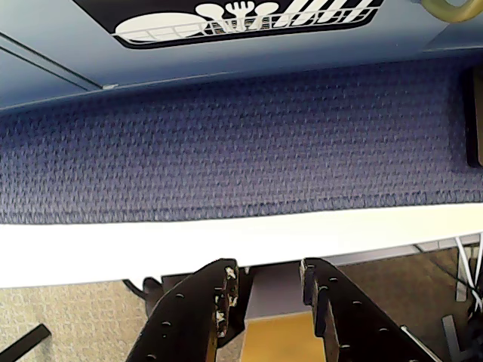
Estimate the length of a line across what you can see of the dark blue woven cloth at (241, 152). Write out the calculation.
True size ≈ 8.4 cm
Edge pixels: (237, 81), (245, 216)
Size in pixels = sqrt((245 - 237)^2 + (216 - 81)^2) = 135 px
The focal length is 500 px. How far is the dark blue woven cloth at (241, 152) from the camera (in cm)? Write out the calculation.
Depth = focal length * true size / size in pixels = 500 * 8.4 / 135 = 31.1 cm
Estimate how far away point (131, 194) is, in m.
0.308
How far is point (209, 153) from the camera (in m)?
0.305
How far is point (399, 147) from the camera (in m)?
0.305
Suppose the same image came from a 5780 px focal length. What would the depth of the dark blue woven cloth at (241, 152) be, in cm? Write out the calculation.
Depth = focal length * true size / size in pixels = 5780 * 8.4 / 135 = 359.6 cm
